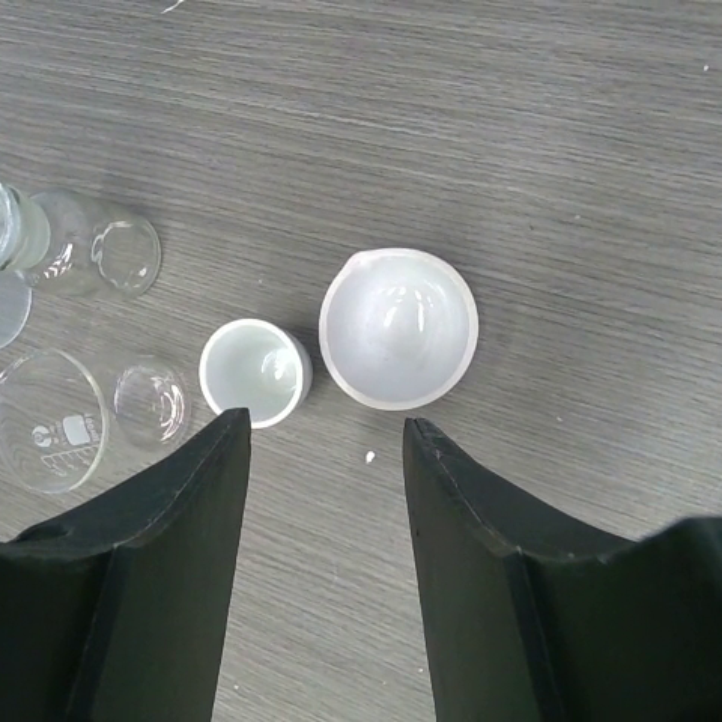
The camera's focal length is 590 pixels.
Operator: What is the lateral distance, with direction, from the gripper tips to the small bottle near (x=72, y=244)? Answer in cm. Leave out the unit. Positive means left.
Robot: +10.5
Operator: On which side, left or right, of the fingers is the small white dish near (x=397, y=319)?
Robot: right
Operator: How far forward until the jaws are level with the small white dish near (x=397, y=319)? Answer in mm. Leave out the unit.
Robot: 90
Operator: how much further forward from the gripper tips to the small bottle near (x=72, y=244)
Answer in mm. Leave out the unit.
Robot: 109
